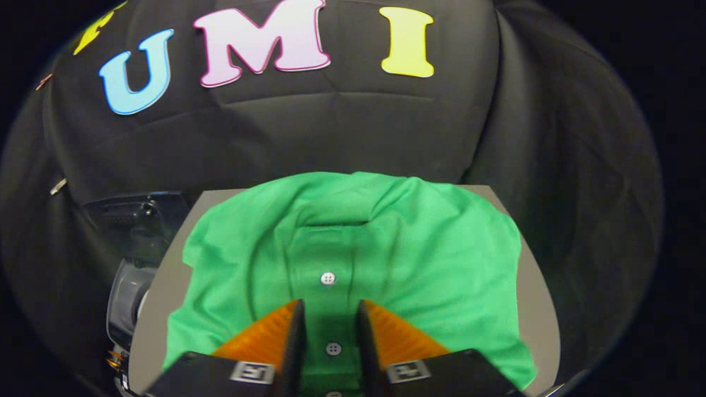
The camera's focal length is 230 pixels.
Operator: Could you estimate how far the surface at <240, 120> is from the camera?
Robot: 56.2 cm.
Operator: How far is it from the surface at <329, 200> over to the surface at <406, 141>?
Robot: 59.1 cm.
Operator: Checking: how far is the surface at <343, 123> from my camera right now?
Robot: 63.5 cm.
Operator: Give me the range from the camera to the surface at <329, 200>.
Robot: 18.5 cm.
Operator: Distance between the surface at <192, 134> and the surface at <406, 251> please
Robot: 69.5 cm.
